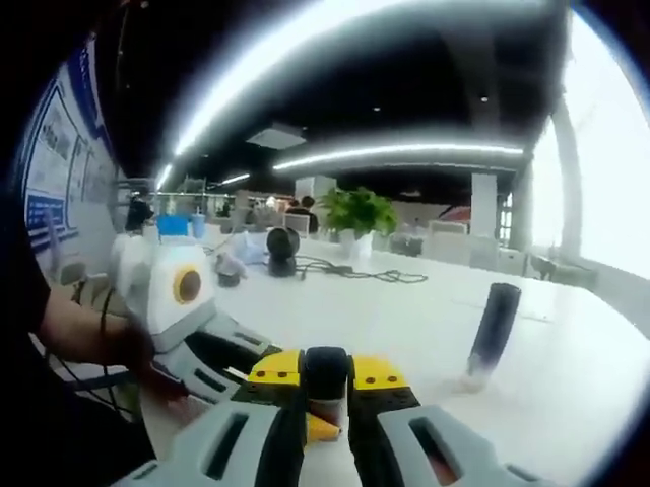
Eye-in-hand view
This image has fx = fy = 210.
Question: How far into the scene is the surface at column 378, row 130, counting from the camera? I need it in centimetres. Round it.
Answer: Looks like 314 centimetres.

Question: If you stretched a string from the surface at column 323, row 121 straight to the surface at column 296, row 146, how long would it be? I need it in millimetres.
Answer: ~1236 millimetres

